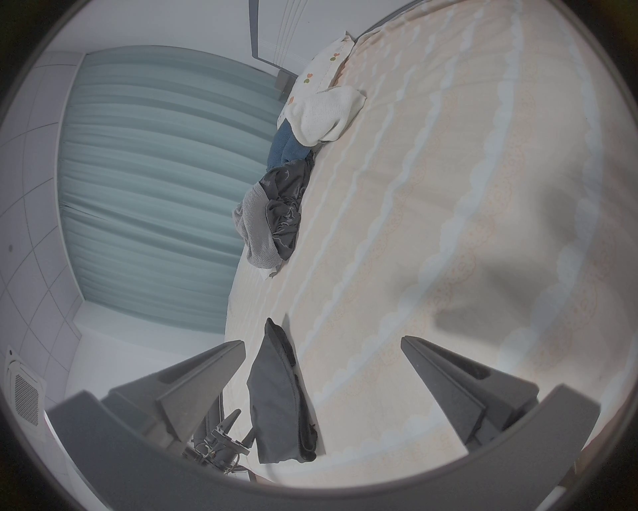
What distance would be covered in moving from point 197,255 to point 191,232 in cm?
27.7

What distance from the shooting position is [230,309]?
132.5cm

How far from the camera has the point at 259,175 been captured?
1384 mm

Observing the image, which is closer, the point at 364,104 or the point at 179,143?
the point at 364,104

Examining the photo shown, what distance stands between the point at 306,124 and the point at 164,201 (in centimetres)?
170.2

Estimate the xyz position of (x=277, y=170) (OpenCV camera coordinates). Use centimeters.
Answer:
(-9.0, -19.0, 35.4)

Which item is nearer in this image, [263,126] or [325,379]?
[325,379]

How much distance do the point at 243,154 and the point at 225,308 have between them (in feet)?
6.35

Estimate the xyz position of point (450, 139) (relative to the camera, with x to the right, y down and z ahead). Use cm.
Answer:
(11.5, -10.1, 10.9)

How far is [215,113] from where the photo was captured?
98.2 centimetres

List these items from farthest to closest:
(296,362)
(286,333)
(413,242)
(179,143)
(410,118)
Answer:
(179,143) → (286,333) → (296,362) → (410,118) → (413,242)

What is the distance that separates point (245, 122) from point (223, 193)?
64.2 cm

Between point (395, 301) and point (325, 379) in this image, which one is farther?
point (325, 379)

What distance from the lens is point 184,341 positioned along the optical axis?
2036 millimetres

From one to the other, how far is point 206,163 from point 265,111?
65.0 centimetres

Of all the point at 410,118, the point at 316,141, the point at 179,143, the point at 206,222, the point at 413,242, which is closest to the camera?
the point at 413,242

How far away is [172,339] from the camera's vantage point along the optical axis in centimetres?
194.3

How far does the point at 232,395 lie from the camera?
65.2 cm

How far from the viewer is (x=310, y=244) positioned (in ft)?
0.98

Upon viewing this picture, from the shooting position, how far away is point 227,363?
0.07m

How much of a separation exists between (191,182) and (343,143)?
1559 mm

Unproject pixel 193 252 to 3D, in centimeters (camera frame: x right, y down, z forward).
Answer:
(-133.0, -4.0, 159.7)

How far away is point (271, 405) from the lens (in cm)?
24.3
